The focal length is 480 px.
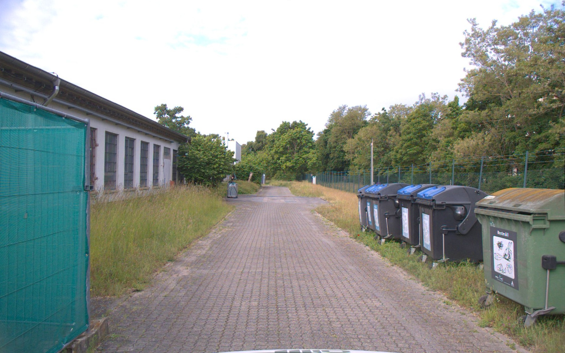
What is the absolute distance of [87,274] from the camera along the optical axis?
14.0 ft

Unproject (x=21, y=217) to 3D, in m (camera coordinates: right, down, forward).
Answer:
(-1.73, 0.27, 3.09)

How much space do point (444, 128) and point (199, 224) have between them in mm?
46316

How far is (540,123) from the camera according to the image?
118 feet

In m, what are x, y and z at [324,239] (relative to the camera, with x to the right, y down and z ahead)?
(1.02, 1.72, 13.06)

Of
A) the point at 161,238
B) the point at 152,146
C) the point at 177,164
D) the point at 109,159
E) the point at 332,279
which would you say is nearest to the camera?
the point at 332,279

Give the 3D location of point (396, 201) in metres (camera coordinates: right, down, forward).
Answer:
(2.51, 0.60, 10.87)

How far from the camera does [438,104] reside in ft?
217

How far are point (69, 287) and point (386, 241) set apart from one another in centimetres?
829

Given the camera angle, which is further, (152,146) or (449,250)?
(152,146)

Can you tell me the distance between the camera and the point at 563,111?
36.3 metres

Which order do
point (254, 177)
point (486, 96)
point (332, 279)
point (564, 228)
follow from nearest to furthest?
1. point (564, 228)
2. point (332, 279)
3. point (486, 96)
4. point (254, 177)

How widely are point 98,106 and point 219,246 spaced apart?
8757 millimetres

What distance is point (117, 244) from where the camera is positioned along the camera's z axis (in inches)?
327

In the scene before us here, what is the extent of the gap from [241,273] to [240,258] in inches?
72.3

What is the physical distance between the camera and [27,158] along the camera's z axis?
3.18 metres

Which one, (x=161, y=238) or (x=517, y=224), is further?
(x=161, y=238)

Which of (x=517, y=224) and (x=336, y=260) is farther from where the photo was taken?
(x=336, y=260)

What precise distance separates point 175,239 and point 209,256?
1257 millimetres

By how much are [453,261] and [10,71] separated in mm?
10676

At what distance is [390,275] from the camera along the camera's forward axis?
8.24 meters

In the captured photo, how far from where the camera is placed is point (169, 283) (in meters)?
7.12

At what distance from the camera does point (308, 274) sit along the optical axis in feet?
25.6
